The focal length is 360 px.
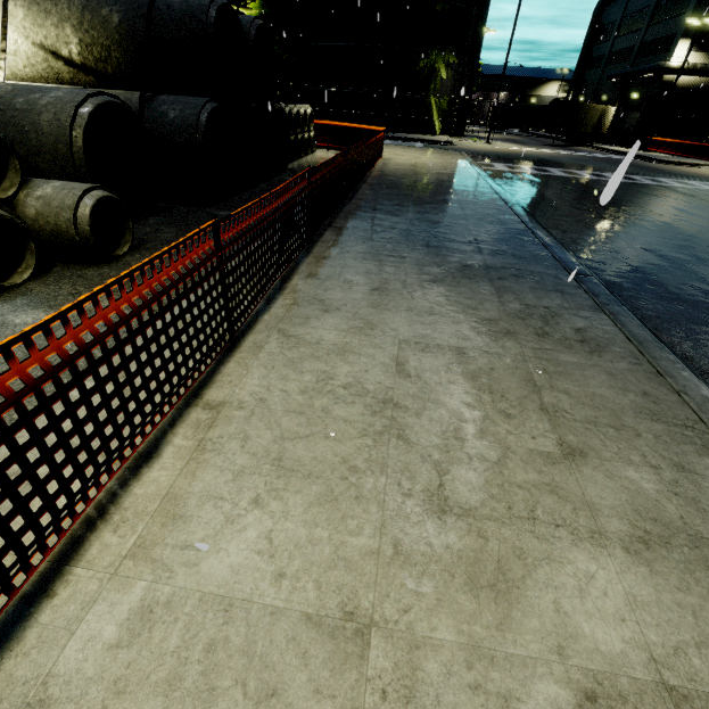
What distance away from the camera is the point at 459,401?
2.96 m

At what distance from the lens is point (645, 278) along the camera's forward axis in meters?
6.42

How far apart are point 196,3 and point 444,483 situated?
984cm

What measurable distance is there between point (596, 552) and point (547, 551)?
276 millimetres

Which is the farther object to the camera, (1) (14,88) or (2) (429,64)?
(2) (429,64)

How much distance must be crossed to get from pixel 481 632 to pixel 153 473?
6.45ft

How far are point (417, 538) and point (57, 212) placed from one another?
560 centimetres

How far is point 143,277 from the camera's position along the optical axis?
7.14 feet

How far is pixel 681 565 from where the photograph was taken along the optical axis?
1959 mm

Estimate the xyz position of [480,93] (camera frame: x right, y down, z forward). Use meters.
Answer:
(26.46, -54.64, 76.25)

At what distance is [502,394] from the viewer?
306cm

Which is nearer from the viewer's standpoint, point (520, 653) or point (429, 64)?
point (520, 653)

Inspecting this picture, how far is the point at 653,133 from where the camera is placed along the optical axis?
37261 millimetres

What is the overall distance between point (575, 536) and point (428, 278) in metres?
3.68

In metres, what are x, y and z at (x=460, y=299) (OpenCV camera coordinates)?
(1.32, -0.69, 4.55)

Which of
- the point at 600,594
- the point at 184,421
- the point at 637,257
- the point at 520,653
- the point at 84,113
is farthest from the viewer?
the point at 637,257

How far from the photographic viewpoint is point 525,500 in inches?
87.8

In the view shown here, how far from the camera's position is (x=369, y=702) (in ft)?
4.69

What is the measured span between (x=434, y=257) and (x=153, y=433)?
185 inches

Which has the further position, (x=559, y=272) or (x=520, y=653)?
(x=559, y=272)

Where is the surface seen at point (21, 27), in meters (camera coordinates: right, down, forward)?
(-6.89, -6.75, 7.56)

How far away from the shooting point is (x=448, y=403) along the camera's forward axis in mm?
2926

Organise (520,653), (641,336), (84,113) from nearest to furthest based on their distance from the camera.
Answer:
(520,653) → (641,336) → (84,113)
